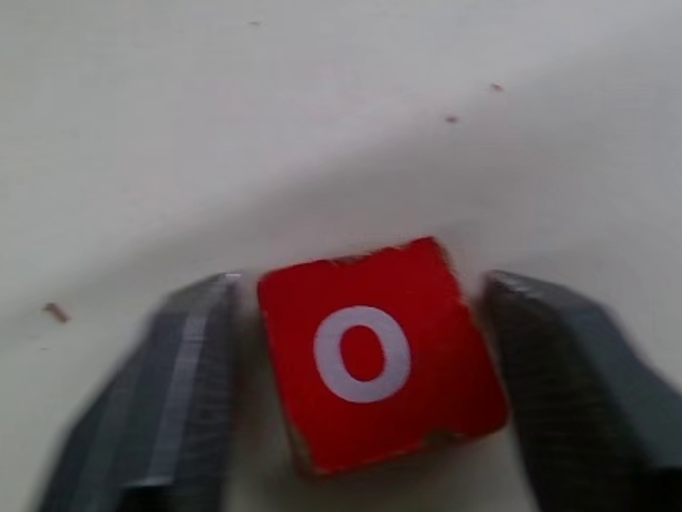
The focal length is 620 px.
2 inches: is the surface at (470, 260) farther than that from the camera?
yes
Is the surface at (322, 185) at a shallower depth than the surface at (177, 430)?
no
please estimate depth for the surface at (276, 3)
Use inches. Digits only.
4.9
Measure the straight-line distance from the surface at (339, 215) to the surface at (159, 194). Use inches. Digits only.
1.2
